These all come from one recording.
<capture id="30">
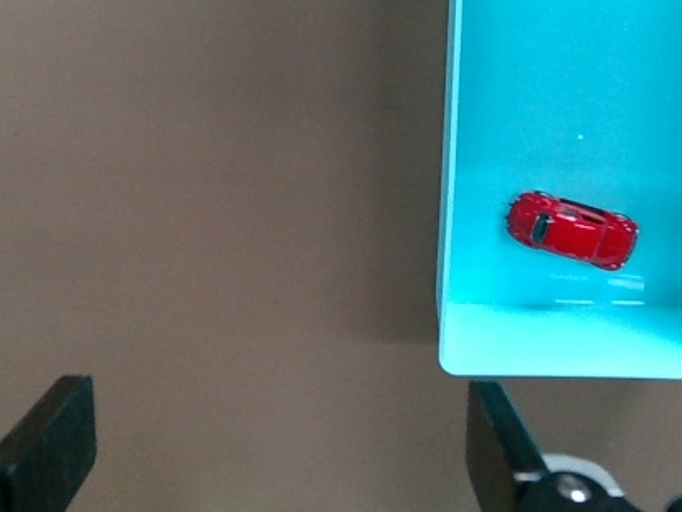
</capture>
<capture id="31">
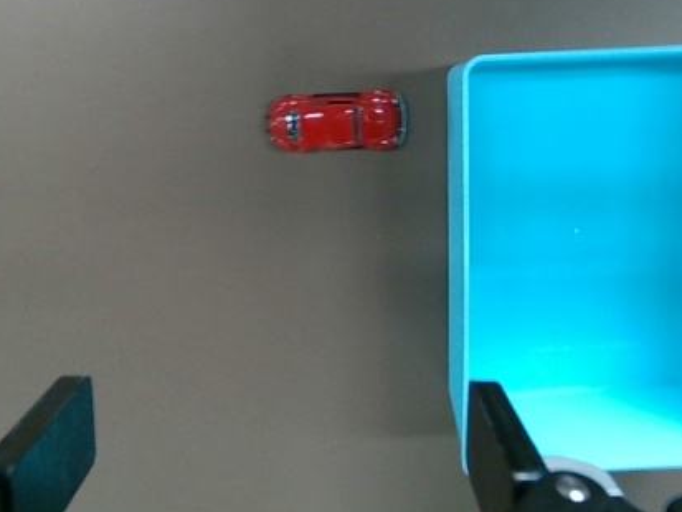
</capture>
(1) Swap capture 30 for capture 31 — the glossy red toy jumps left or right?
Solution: left
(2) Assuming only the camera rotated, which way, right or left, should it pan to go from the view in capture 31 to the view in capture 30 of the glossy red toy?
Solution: left
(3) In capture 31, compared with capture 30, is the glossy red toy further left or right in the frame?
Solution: left
